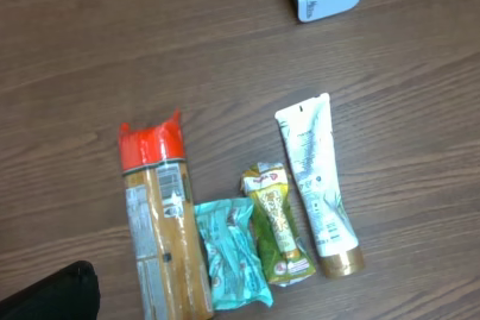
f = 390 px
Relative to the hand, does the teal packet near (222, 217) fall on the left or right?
Left, judging by the image.
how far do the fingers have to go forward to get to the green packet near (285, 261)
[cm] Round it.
25 cm along the approach axis.
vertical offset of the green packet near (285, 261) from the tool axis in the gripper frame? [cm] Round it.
Shift 22 cm down.
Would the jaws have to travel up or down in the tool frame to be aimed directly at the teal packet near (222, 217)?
It's down.
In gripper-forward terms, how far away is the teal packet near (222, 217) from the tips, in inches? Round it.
About 11 in along the axis.
